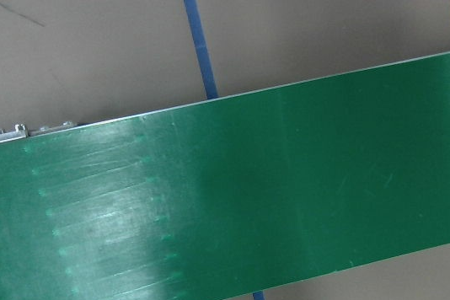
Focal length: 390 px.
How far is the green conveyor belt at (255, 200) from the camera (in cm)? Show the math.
Real size ≈ 14.7 cm
Opposite edges: (234, 96), (273, 285)
Size in the image = √((273 - 234)² + (285 - 96)²) = 193 px
Depth = focal length · real size / size in the image = 390 · 14.7 / 193 = 29.7 cm
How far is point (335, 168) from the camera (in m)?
0.302
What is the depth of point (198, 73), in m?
0.342
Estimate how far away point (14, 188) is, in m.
0.272
